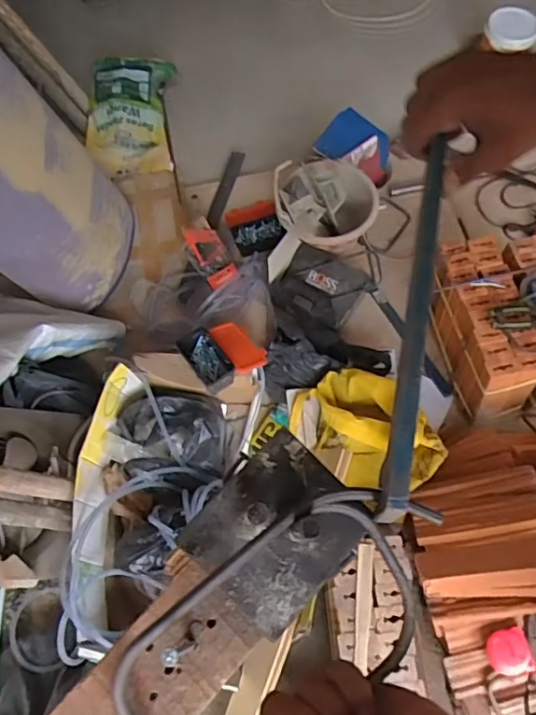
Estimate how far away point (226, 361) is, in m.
1.188
